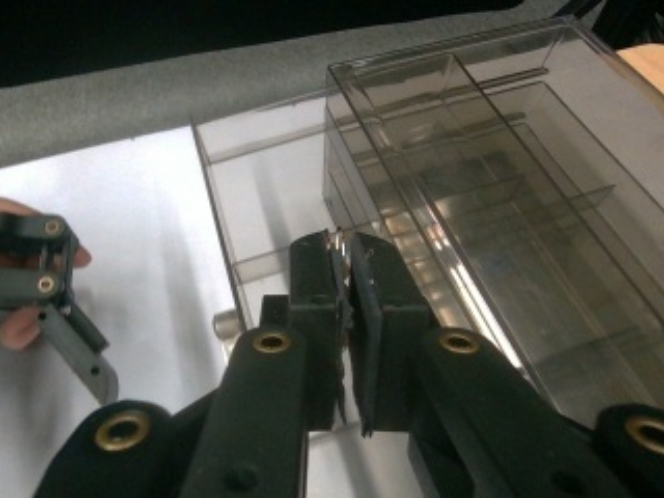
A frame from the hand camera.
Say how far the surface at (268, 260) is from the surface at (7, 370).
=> approx. 176 millimeters
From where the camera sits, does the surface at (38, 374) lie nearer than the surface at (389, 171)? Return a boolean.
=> false
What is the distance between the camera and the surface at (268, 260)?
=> approx. 183 millimeters
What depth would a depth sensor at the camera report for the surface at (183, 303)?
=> approx. 261 millimeters
